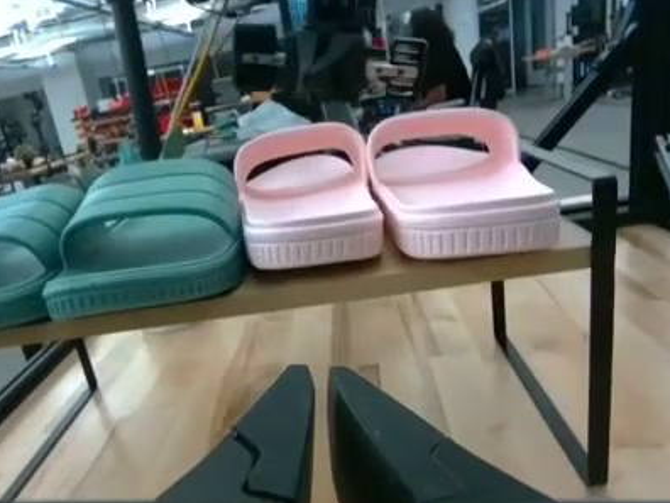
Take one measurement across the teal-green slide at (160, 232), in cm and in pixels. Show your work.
Physical span ≈ 10.5 cm
Edges: (61, 247), (239, 221)
Span in the image = sqrt((239 - 61)^2 + (247 - 221)^2) = 180 px
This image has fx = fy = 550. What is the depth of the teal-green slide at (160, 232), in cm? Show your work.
Distance from the camera = focal length * physical span / span in the image = 550 * 10.5 / 180 = 32.1 cm
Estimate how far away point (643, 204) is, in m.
0.725
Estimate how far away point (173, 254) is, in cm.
32.0
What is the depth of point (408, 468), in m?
0.065
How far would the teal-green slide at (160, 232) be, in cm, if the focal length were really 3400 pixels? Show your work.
Distance from the camera = focal length * physical span / span in the image = 3400 * 10.5 / 180 = 198.3 cm
